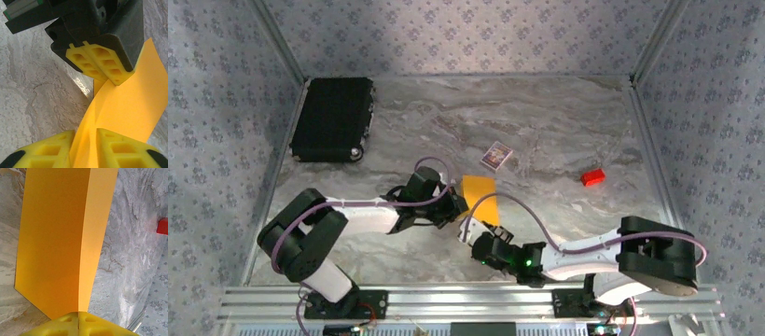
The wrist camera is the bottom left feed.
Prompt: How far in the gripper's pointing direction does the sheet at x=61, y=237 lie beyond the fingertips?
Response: 0.8 cm

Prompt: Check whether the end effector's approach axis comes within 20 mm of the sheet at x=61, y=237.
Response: no

